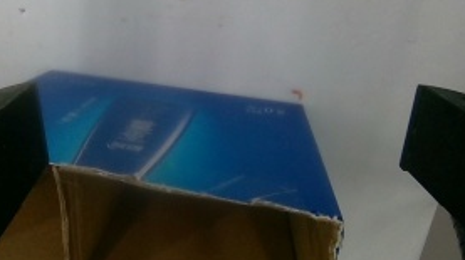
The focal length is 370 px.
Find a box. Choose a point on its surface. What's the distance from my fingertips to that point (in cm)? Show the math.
Where the fingertips would meet: at (217, 106), depth ≈ 11.4 cm
Box: at (229, 220), depth ≈ 30.6 cm
Ahead = object depth - fingertip depth = 30.6 - 11.4 = 19.2 cm
Right of the fingertips ≈ 2.6 cm
Down from the fingertips ≈ 10.9 cm
Total distance = √(ahead² + right² + down²) = √(19.2² + 2.6² + 10.9²) = 22.2 cm
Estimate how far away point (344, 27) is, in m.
0.30
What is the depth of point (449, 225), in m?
0.35
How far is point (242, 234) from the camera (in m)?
0.29
